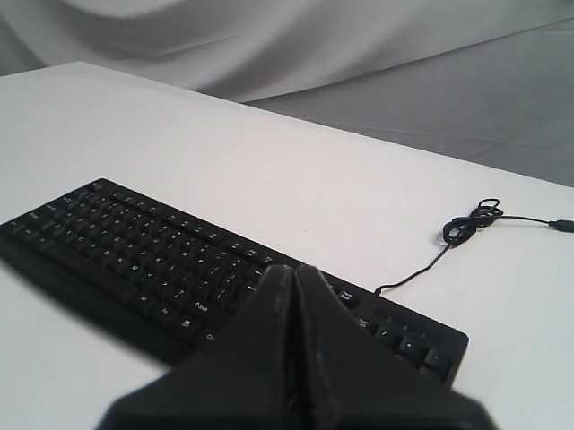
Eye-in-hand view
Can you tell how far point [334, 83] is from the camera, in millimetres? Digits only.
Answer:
918
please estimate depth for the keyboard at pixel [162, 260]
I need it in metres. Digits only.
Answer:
0.396
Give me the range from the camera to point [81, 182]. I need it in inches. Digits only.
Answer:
22.0
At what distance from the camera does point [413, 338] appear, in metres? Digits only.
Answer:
0.336
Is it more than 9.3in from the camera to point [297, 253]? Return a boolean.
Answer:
true
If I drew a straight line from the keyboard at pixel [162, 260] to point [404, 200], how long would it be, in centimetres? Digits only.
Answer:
31.0
